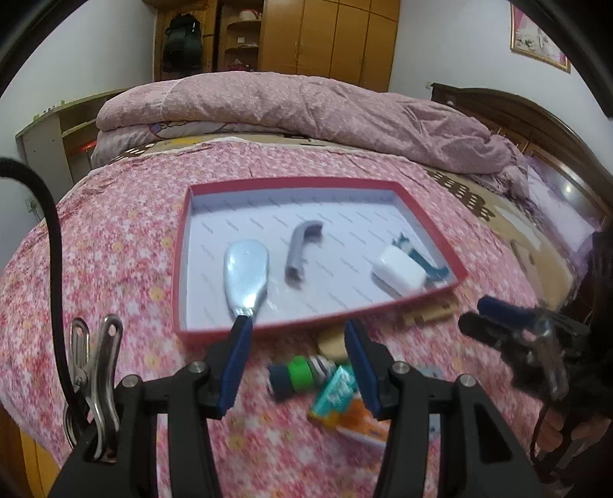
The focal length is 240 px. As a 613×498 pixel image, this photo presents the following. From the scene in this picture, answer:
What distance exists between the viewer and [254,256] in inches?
7.96

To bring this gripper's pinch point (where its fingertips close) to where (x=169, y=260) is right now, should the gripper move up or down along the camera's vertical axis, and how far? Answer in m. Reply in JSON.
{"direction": "up", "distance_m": 0.037}

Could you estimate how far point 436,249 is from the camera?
25.0 cm

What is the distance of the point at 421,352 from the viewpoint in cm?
17.9

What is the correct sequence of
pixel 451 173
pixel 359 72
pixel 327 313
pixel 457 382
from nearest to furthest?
pixel 457 382, pixel 327 313, pixel 451 173, pixel 359 72

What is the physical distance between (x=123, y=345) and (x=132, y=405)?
13.4 centimetres

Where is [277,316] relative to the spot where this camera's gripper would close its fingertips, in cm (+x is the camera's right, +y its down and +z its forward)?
(-1.5, 0.9, 5.5)

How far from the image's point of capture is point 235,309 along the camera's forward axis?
171 mm

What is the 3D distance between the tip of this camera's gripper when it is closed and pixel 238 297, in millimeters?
64

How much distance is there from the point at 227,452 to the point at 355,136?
73.2 centimetres

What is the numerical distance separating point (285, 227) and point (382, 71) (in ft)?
10.18

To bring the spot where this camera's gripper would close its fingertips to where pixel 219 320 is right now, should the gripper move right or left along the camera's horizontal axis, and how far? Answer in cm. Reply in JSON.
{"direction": "left", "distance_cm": 6.1}

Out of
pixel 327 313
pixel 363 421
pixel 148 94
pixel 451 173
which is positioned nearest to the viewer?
pixel 363 421

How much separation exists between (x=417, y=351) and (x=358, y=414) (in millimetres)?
93

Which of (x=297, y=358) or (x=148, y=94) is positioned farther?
(x=148, y=94)

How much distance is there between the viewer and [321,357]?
0.511 feet

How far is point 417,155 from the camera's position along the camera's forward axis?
602mm

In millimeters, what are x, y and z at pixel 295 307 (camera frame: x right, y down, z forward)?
(-1, 38, 193)

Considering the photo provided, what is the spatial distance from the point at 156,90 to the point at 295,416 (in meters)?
0.88

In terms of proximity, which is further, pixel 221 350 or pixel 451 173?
pixel 451 173

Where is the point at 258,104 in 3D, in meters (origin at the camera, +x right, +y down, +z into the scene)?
(-0.113, -0.460, 0.564)

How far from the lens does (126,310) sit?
0.17 meters

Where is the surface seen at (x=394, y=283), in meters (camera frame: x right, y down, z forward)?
(0.091, 0.020, 0.206)

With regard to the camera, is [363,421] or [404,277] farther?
[404,277]

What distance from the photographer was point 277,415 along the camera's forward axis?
0.451 feet

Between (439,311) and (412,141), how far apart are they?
616 mm

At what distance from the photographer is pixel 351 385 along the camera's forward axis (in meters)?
0.15
